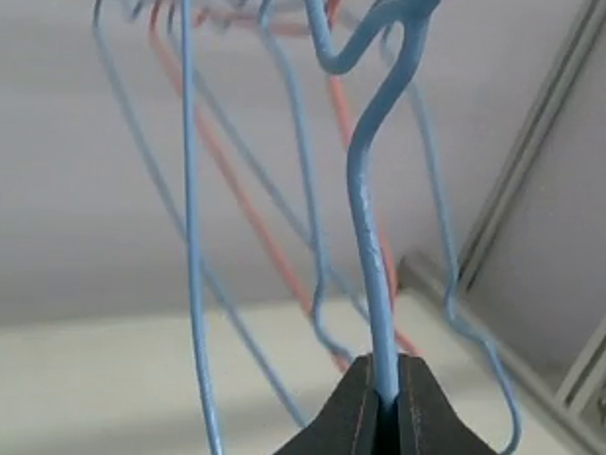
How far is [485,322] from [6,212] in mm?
581

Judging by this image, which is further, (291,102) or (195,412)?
(291,102)

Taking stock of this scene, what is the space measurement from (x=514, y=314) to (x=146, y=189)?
550 mm

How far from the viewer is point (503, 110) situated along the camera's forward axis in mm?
981

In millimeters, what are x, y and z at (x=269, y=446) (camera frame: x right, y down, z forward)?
(-30, 204, 712)

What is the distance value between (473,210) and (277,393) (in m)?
0.445

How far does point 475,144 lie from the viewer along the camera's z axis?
39.07 inches

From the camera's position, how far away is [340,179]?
90.4 cm

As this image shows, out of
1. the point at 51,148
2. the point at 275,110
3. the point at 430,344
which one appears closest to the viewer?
the point at 51,148

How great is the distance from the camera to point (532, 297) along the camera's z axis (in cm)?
103.0

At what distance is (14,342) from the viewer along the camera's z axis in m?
0.740

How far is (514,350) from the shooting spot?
92.5cm

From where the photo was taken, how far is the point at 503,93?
961 mm

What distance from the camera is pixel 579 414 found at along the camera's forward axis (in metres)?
0.840

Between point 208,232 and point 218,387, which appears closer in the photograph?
point 218,387

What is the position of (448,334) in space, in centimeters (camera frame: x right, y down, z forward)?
(18.9, 13.9, 97.9)

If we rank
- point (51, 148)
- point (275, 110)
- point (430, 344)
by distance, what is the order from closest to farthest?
point (51, 148) < point (275, 110) < point (430, 344)

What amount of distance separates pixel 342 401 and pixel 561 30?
36.79 inches

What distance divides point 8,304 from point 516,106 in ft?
2.115

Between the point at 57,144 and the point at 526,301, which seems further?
the point at 526,301

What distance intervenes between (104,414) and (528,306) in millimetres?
598

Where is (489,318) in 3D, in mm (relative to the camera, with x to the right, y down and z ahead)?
(248, 121, 997)

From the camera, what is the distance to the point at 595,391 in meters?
0.822
